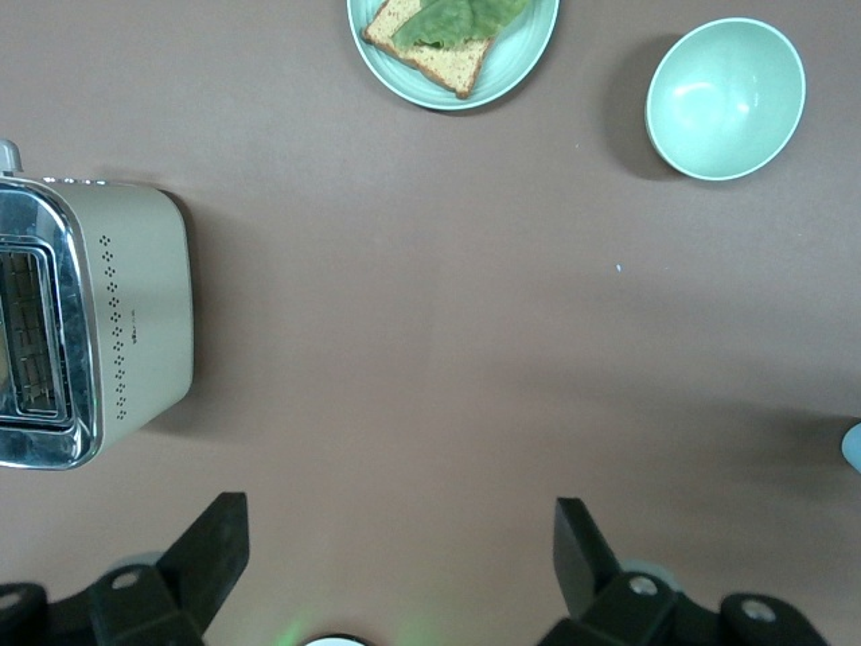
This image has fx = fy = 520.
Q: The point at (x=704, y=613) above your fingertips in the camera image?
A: No.
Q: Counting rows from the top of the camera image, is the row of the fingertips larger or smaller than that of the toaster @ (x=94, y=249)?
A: The row number is larger for the fingertips.
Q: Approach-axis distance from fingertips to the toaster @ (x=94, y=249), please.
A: Around 27.6 centimeters to go.
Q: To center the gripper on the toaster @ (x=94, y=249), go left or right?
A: Left, that's it.
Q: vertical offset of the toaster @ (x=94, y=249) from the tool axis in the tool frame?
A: The gripper should go 10.4 centimeters up.
